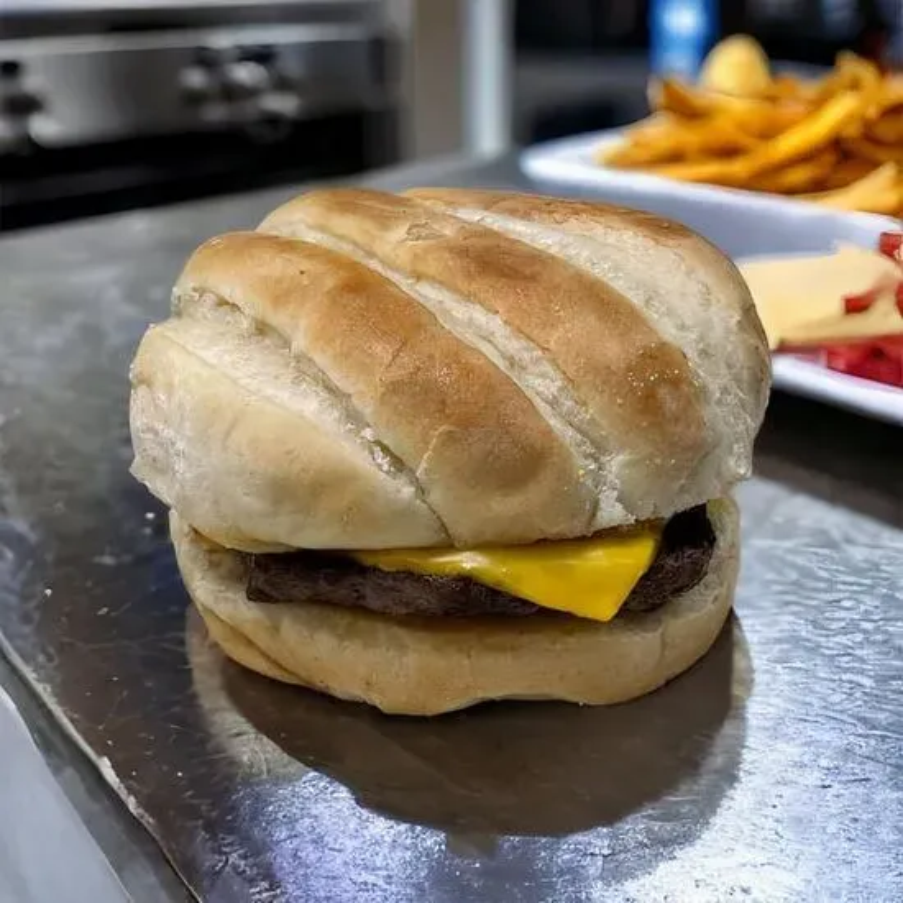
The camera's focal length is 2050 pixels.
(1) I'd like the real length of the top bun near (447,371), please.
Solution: around 0.111 metres
